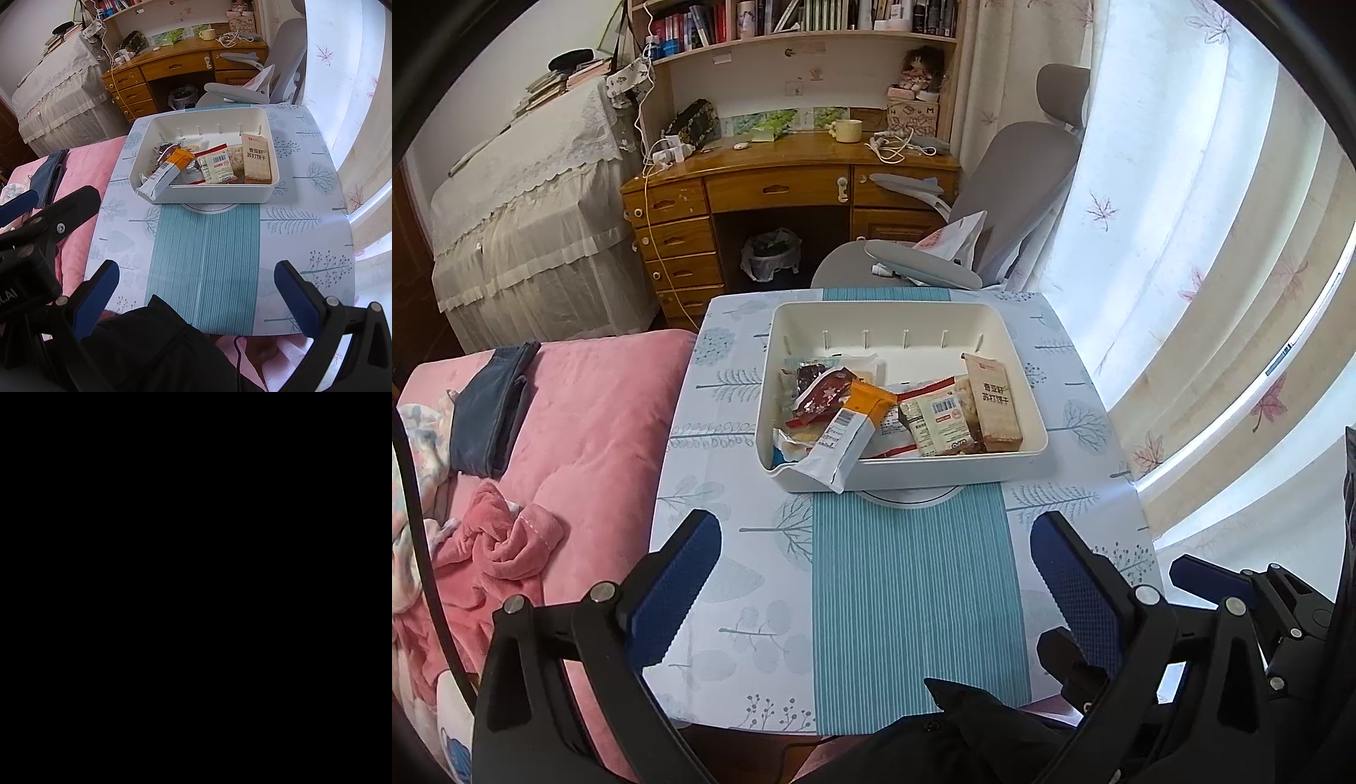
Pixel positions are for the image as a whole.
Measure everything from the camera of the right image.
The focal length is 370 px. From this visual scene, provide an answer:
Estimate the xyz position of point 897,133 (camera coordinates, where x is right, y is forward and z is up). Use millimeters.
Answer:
(94, 1113, 1028)

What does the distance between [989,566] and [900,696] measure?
6.95 inches

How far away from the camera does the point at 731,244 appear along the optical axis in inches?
51.66

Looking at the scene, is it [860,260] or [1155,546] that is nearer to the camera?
[1155,546]

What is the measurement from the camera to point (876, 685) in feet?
0.977

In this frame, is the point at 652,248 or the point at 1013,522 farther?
the point at 652,248

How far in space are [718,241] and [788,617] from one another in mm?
1289

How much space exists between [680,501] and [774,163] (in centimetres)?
103.9

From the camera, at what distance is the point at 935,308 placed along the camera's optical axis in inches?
19.97

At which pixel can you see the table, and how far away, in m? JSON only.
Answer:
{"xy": [730, 580], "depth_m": 0.355}

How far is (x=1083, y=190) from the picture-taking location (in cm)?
45.8

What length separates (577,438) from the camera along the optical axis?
579 mm

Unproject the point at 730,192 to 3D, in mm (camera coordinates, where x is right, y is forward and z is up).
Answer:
(-472, 1012, 718)

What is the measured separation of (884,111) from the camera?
1188 millimetres

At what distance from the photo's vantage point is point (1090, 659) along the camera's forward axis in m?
0.064

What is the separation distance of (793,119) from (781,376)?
143.1 centimetres

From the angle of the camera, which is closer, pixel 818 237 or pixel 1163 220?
pixel 1163 220

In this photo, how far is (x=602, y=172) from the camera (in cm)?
88.8
